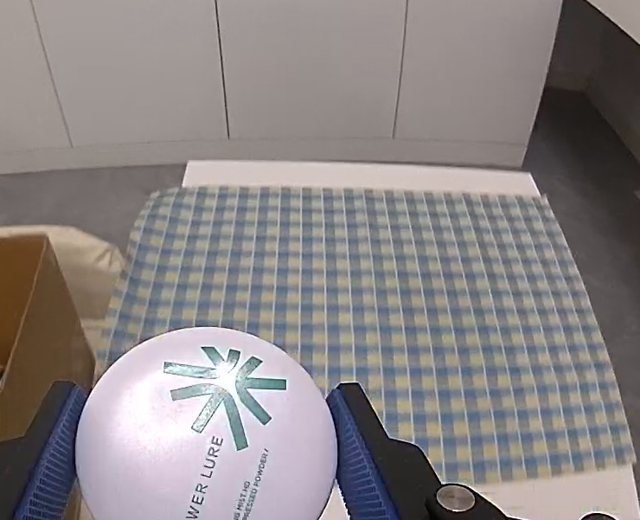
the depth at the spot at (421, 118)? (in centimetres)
It's 146.3 centimetres away.
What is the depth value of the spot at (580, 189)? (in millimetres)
1558 millimetres.
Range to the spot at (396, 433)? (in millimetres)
I'd say 508 millimetres.
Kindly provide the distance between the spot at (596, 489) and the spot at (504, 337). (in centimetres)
They're about 20.8 centimetres apart.
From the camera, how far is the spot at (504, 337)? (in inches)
About 23.4 inches from the camera.
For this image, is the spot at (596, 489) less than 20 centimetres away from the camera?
No.
